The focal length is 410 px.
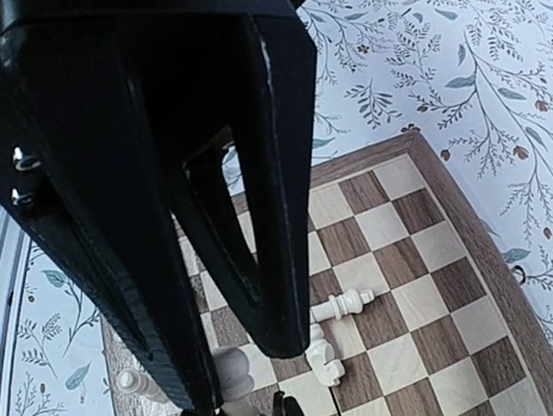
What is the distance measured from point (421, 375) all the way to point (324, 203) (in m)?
0.138

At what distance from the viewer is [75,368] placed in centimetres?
28.1

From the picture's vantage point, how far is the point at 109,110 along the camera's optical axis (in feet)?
0.194

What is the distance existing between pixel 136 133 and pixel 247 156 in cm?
3.0

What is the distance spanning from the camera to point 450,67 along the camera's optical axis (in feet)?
1.270

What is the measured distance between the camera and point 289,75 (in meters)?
0.086

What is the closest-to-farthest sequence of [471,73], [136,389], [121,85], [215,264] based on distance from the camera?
1. [121,85]
2. [215,264]
3. [136,389]
4. [471,73]

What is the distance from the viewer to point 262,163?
0.277 feet

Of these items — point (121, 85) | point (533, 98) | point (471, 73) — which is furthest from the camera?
point (471, 73)

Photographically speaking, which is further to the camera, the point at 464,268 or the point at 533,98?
the point at 533,98

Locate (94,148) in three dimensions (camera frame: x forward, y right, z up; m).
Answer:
(0.058, -0.028, 0.009)

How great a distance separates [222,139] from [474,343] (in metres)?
0.212

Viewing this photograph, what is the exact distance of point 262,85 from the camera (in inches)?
3.20

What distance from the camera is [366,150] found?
0.317 metres

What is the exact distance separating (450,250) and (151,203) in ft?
0.801

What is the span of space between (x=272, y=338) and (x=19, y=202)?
2.87 inches

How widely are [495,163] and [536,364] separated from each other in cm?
17.5

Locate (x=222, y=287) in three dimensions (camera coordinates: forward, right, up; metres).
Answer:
(0.107, -0.014, -0.021)

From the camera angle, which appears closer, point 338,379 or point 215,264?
point 215,264

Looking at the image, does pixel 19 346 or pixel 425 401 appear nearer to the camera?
pixel 425 401

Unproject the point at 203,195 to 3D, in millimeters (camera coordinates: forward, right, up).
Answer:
(116, -21, 4)

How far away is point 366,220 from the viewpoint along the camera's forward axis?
0.933 ft

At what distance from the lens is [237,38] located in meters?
0.081
